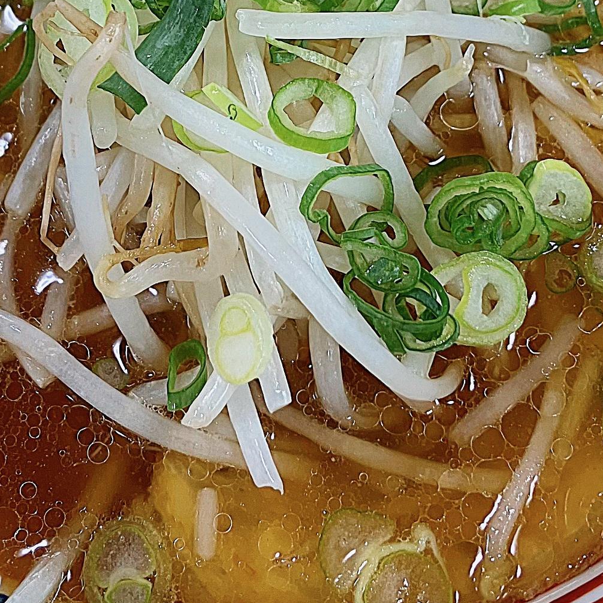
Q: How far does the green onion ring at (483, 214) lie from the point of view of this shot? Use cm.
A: 23.0
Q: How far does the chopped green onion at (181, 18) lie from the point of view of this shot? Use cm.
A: 23.0
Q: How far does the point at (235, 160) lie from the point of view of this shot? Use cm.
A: 23.3
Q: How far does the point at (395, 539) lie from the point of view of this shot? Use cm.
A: 23.5
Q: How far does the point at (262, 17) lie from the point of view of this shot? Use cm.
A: 23.4
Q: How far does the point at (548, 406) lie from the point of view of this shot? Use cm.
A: 24.2
